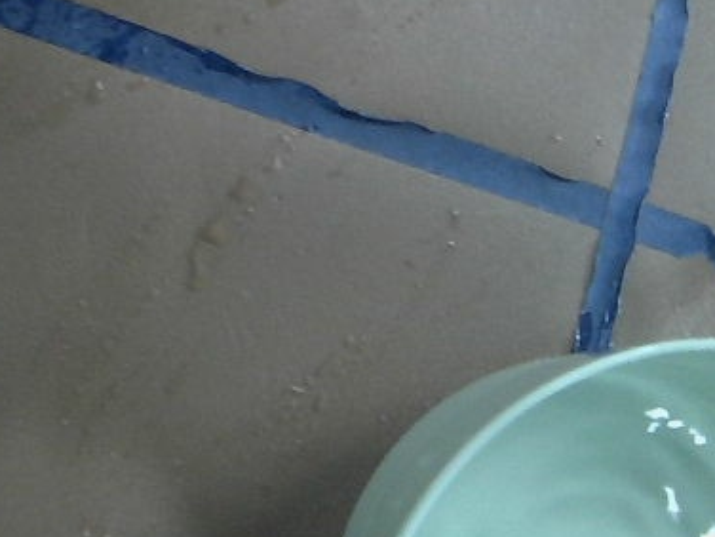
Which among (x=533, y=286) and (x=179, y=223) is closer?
(x=179, y=223)

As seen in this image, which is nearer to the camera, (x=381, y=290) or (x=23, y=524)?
(x=23, y=524)

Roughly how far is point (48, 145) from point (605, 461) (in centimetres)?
14.2

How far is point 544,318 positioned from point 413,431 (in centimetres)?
4.3

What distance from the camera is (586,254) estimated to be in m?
0.217

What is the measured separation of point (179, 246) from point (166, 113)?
1.13 inches

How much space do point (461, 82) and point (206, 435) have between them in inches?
3.86

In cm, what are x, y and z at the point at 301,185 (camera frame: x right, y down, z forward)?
(-1.2, -1.8, 19.5)

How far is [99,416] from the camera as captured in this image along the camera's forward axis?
0.605ft

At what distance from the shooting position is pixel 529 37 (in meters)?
0.210

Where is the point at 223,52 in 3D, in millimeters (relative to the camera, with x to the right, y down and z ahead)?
(-29, -47, 188)

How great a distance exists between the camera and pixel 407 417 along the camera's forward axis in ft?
0.674

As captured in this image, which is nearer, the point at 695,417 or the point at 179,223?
the point at 179,223

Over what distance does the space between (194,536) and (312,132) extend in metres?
0.091

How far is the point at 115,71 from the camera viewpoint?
0.595 feet

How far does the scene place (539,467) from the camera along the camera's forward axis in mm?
205

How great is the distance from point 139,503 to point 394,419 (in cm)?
5.9

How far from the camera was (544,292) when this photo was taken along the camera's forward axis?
21.4 cm

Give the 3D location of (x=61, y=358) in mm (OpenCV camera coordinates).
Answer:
(-61, 19, 181)

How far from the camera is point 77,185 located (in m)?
0.180

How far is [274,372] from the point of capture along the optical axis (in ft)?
0.641
